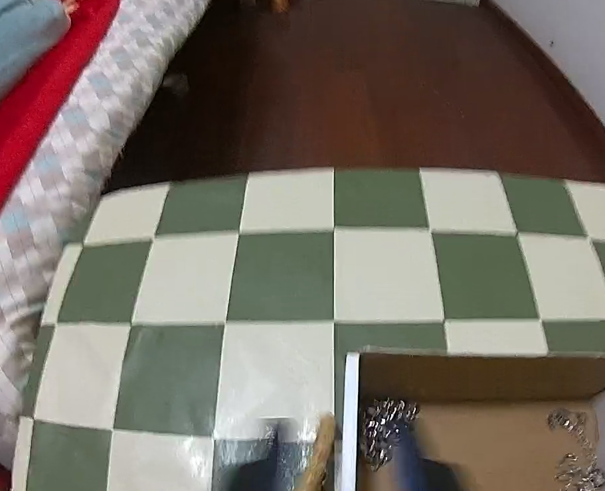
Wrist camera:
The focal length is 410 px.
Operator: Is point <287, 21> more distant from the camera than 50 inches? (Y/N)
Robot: Y
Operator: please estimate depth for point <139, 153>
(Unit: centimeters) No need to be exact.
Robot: I'd say 115 centimeters.
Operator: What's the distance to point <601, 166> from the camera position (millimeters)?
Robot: About 1014 millimeters from the camera.
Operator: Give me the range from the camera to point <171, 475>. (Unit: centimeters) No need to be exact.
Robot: Roughly 22 centimeters.
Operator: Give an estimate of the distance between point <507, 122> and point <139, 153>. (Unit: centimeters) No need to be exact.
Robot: It comes to 112 centimeters.
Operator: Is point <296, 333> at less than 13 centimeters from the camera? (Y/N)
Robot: N
